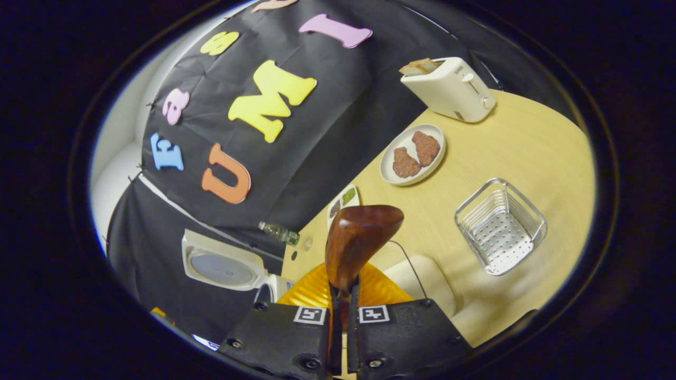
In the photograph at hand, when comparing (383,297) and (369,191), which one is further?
(369,191)

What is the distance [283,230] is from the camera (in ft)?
1.968

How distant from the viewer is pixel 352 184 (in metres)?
0.646

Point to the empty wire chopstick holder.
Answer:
[499,227]

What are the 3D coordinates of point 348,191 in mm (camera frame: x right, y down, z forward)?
(31, -4, 612)

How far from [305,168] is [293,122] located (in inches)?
9.21

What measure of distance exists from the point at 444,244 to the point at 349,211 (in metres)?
0.247

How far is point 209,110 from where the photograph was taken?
54.5 cm

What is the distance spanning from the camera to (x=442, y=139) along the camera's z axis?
1.064ft

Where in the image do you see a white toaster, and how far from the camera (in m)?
(449, 87), 0.207 m

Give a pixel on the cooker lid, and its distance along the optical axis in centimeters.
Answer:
(224, 266), 31.5 centimeters

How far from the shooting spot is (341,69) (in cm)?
47.8

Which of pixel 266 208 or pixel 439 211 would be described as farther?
pixel 266 208

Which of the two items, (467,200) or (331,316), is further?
(467,200)

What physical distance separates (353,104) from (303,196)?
1.701 ft

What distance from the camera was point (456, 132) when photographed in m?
0.319

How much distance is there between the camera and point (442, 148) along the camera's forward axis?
30.8cm

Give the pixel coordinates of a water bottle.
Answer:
[280,232]

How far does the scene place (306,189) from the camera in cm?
78.2

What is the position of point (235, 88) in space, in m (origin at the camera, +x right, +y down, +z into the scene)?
(-0.475, -0.536, 0.507)

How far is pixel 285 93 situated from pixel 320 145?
30.0 centimetres

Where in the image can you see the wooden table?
[528,153]

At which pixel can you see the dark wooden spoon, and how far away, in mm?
[359, 240], 73 mm
